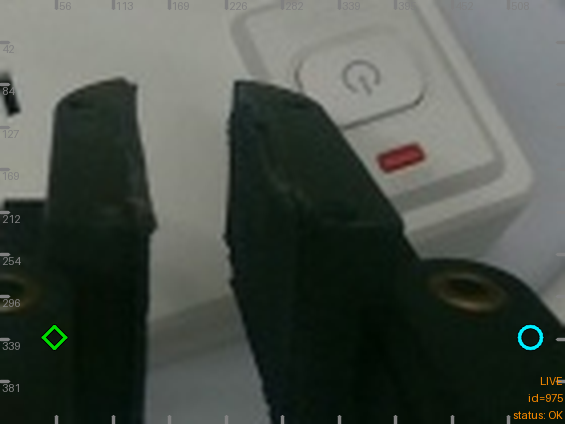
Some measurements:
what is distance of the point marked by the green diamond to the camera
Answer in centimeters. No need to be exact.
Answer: Around 7 centimetres
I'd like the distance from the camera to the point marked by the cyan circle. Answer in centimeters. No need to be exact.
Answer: Around 7 centimetres
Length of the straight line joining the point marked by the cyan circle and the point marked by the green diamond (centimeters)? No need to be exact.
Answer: Around 4 centimetres
